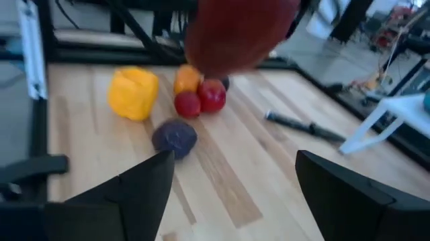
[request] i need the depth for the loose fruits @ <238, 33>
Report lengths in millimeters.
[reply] 113
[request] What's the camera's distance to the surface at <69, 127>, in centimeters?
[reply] 30.8
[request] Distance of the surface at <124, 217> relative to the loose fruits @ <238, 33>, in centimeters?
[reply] 9.7
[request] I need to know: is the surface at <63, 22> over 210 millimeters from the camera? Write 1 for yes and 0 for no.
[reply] 1
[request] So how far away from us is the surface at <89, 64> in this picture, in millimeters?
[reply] 442
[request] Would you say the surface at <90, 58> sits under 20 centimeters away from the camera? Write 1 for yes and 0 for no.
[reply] 0
